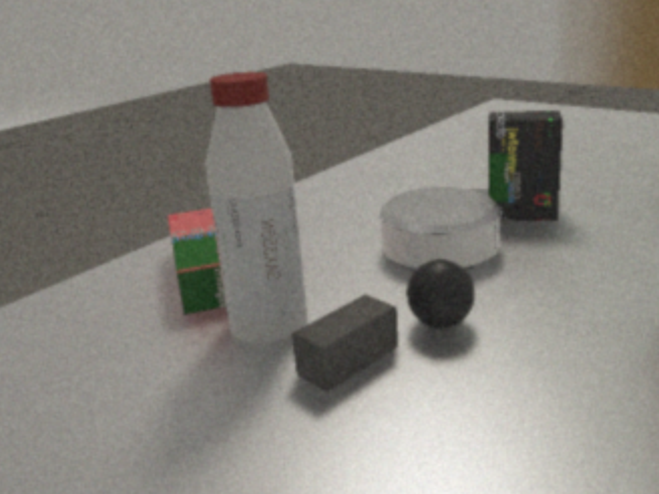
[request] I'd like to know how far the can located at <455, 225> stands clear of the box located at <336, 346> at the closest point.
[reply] approx. 0.08 m
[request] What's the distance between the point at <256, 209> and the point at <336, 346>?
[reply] approx. 0.08 m
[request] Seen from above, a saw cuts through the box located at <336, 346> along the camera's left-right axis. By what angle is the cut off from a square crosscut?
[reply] approx. 49 deg
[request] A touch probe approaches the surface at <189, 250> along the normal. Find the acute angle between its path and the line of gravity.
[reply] approx. 0 deg
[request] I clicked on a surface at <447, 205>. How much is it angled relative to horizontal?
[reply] approx. 0 deg
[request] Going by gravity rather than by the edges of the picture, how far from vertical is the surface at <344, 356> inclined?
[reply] approx. 0 deg
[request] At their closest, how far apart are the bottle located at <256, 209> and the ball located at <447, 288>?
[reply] approx. 0.06 m
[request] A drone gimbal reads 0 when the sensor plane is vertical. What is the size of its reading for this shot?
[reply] approx. 24 deg
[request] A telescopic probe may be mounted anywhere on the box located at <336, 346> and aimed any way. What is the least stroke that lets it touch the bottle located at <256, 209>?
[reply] approx. 0.03 m
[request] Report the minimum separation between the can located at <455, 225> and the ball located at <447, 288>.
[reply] approx. 0.04 m
